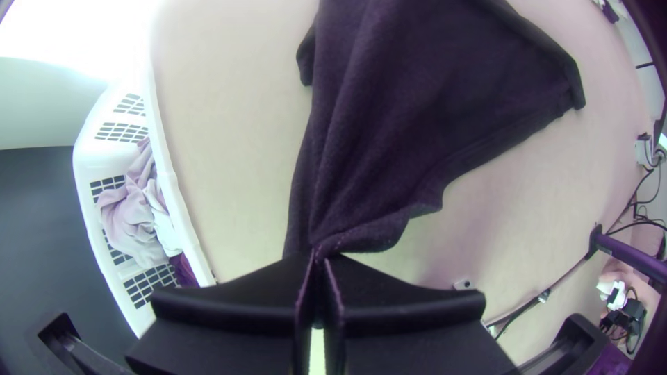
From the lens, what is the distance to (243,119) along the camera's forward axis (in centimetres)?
26.5

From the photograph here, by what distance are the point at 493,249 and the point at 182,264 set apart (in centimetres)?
65.4

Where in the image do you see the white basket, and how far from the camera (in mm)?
[162,173], 272 mm

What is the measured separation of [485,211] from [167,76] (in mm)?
466

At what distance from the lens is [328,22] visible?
20.2 centimetres

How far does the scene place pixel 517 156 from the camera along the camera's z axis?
0.212 meters

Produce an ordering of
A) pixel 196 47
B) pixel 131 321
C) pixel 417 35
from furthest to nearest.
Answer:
pixel 131 321, pixel 196 47, pixel 417 35

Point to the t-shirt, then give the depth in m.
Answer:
(410, 103), 0.206 m

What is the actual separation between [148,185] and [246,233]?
14.08 inches

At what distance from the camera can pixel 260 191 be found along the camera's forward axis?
27.2 centimetres

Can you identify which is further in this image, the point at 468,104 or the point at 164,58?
the point at 164,58

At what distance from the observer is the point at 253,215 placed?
27.7 cm

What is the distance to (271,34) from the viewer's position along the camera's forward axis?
9.68 inches

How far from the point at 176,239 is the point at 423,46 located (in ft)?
1.911

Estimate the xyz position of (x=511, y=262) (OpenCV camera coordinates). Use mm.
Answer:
(253, 91, 226)

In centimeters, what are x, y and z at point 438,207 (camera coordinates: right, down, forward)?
(12.1, 1.5, 21.7)

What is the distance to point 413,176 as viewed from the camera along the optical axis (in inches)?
8.41

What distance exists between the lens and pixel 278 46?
0.247 metres
